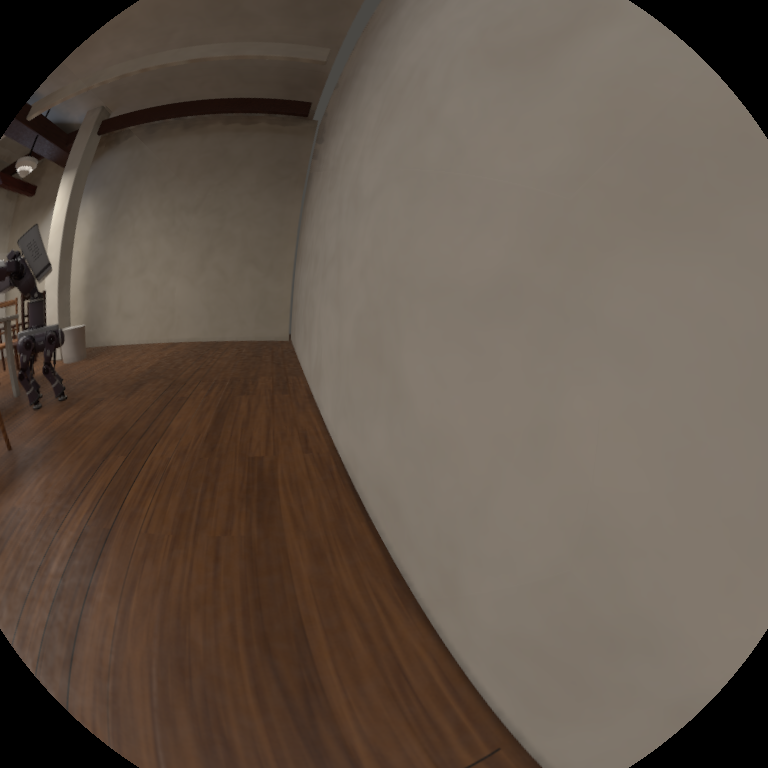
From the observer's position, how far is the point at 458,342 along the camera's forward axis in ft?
1.471

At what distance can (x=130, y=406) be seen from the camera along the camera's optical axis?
1.306 metres

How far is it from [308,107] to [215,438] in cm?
436.6

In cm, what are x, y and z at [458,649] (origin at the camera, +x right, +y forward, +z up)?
(16.4, 38.7, -58.6)

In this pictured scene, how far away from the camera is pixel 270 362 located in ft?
9.091

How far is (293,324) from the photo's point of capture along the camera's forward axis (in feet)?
12.742

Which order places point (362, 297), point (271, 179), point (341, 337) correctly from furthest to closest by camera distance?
point (271, 179), point (341, 337), point (362, 297)

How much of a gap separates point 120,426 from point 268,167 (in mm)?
4222

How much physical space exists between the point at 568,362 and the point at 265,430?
142.9 centimetres

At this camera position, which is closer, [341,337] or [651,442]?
[651,442]

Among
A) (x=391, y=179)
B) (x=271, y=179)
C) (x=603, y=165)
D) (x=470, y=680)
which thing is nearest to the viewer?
(x=603, y=165)

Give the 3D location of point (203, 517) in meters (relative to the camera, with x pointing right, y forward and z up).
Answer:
(-0.613, 0.715, -0.453)

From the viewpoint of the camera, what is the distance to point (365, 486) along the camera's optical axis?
916mm

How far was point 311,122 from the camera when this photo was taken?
9.940 ft

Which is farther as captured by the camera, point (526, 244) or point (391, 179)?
point (391, 179)

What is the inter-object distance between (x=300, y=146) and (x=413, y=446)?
4.984 meters

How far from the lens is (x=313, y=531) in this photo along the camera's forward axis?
2.555 feet

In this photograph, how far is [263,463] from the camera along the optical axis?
109.2cm

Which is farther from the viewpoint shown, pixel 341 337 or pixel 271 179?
pixel 271 179

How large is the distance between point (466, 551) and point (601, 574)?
0.263 metres

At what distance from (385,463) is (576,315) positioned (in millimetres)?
620

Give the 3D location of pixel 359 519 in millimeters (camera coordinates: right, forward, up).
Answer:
(-84, 864, -466)

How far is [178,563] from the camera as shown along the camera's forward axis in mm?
511
